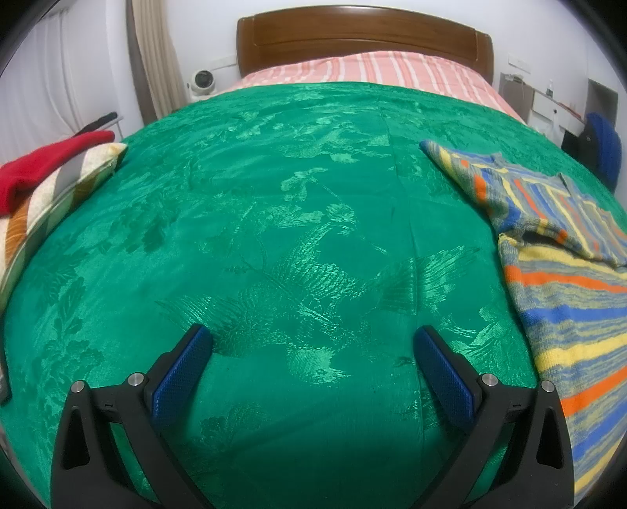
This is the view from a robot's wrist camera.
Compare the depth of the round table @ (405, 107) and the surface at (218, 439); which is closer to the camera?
not found
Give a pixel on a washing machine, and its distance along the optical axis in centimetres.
not in view
Point to the green bedspread.
(298, 219)
